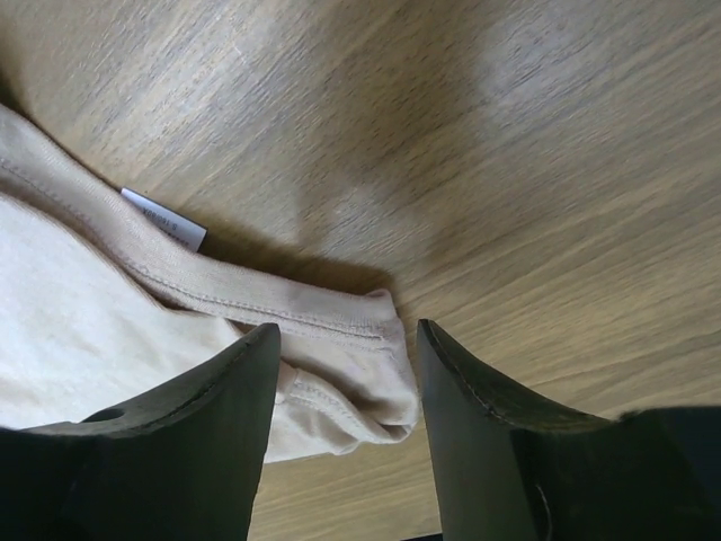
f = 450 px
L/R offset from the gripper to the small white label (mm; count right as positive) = -64
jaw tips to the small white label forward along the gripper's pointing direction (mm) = 32
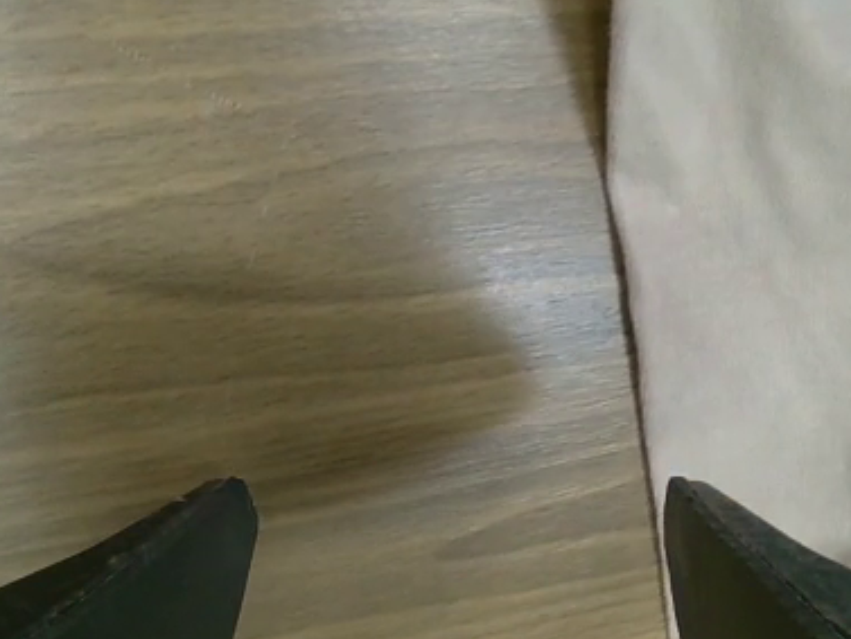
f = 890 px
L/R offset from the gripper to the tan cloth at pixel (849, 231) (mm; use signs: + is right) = 81
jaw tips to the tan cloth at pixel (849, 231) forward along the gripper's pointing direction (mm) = 61
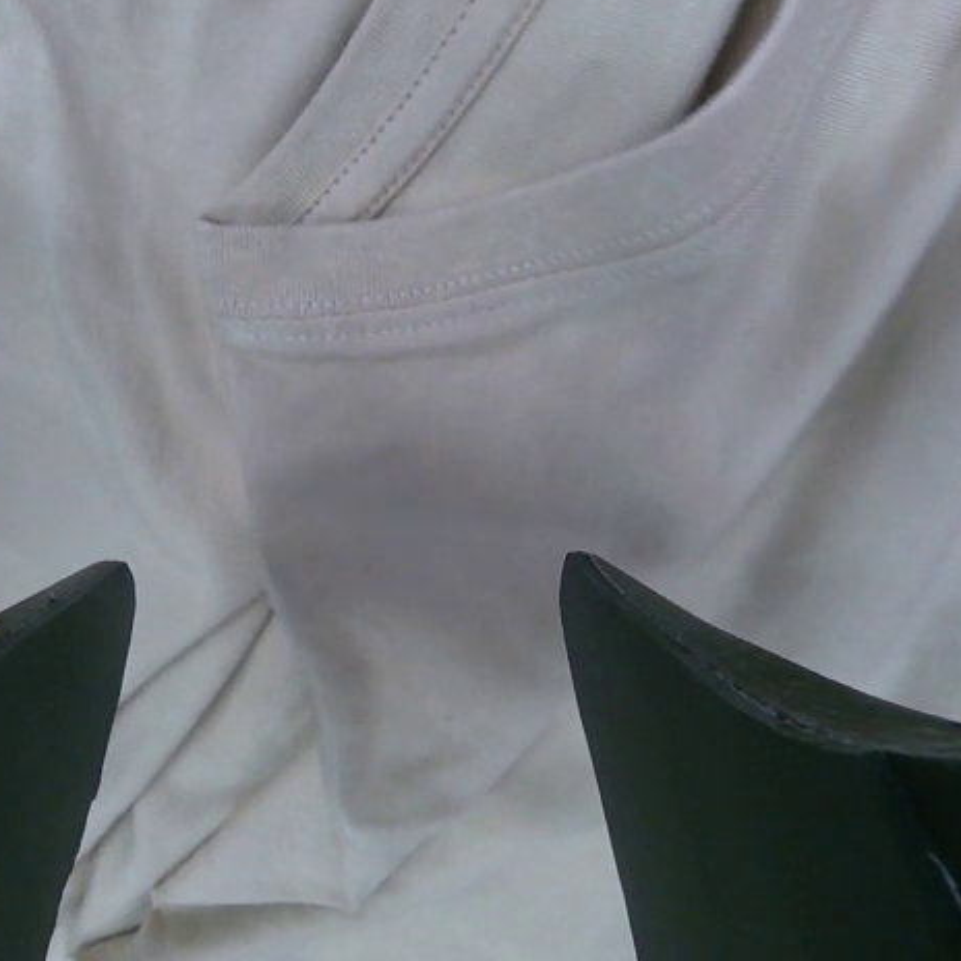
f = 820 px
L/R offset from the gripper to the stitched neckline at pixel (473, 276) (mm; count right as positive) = 27
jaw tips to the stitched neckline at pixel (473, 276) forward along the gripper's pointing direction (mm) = 61
